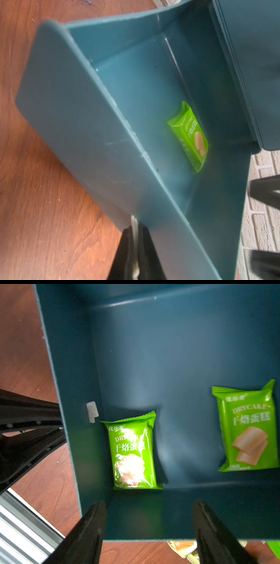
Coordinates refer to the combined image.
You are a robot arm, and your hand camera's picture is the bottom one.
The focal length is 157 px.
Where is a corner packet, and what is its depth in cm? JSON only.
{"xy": [133, 450], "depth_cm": 18.1}
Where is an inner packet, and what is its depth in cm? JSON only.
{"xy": [248, 427], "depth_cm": 16.7}
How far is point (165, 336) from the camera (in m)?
0.172
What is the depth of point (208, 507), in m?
0.080
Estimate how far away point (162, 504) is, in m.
0.177
